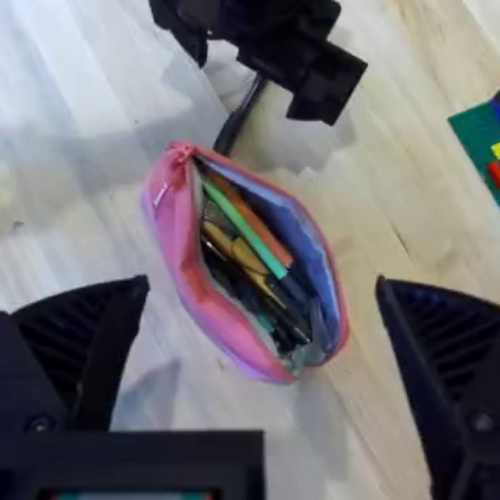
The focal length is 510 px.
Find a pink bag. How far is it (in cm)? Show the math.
Location: (172, 193)
Edges: (177, 142), (309, 364)
Size in the image = sqrt((309 - 177)^2 + (364 - 142)^2) = 258 px
Real size: about 20.9 cm
Depth = focal length * real size / size in the image = 510 * 20.9 / 258 = 41.3 cm
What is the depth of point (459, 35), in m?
0.579
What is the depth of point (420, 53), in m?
0.564
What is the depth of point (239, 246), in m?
0.430
